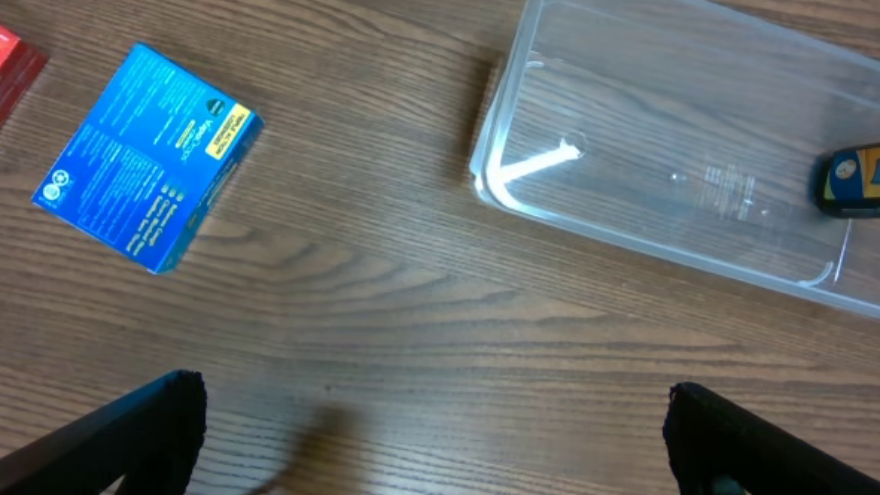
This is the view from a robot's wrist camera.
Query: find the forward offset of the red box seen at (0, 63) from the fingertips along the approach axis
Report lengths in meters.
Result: about 0.212 m
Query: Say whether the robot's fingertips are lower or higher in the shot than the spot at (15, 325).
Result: lower
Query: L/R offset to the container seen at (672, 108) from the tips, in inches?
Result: right 6.9 in
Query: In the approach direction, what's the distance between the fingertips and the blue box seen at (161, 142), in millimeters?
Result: about 203 mm
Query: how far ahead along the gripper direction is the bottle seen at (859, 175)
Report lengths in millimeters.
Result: about 243 mm
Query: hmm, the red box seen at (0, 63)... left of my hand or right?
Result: left
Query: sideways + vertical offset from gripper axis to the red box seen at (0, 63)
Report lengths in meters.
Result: left 0.244 m / up 0.037 m
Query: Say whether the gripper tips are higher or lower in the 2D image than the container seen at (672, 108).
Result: lower
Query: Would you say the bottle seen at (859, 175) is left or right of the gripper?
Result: right
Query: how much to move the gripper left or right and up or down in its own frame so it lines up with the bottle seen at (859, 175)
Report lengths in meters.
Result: right 0.295 m / down 0.041 m
